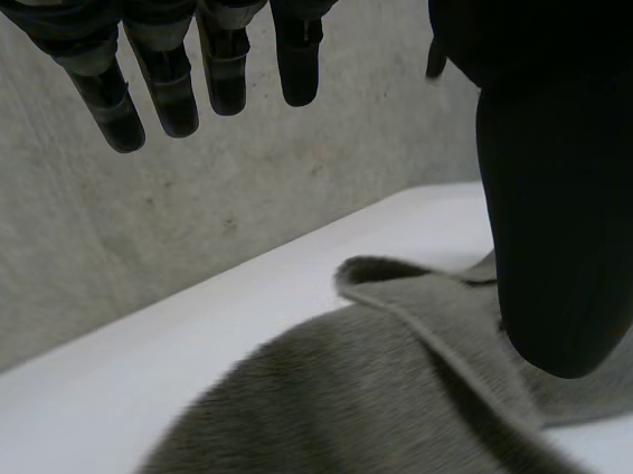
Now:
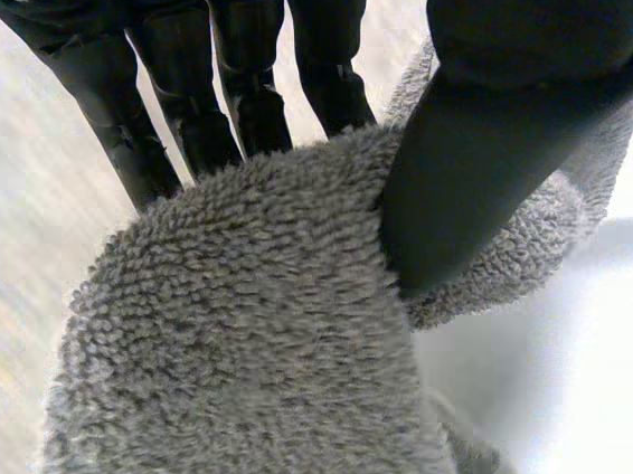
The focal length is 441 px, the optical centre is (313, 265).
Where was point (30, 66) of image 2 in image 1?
out of view
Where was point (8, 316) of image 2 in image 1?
out of view
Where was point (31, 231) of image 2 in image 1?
out of view
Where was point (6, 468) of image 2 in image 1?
out of view
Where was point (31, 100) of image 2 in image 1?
out of view
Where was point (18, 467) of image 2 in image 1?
out of view
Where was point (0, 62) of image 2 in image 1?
out of view
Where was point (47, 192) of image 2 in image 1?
out of view
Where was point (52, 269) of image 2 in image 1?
out of view
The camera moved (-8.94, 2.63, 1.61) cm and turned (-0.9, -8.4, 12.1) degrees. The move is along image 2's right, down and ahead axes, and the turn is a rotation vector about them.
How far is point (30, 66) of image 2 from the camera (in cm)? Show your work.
Same point in image 1: out of view, so can't triangulate
Depth ≈ 55.8 cm
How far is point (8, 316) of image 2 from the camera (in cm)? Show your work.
Same point in image 1: out of view, so can't triangulate
Depth ≈ 54.6 cm
